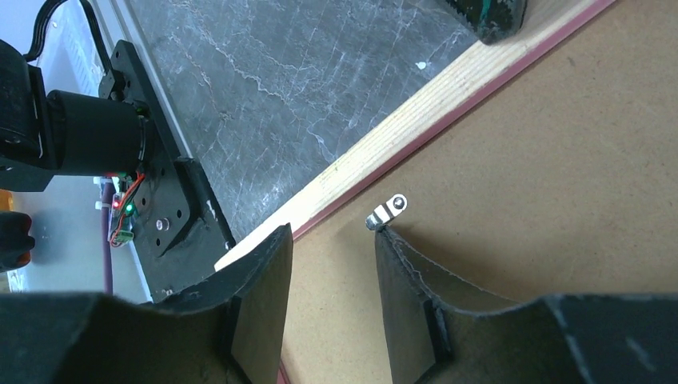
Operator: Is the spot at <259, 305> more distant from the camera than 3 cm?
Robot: yes
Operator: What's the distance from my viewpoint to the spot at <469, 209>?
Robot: 13 cm
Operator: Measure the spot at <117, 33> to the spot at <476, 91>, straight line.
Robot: 37 cm
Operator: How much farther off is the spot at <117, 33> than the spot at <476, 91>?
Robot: 22 cm
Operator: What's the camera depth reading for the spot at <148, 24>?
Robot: 30 cm
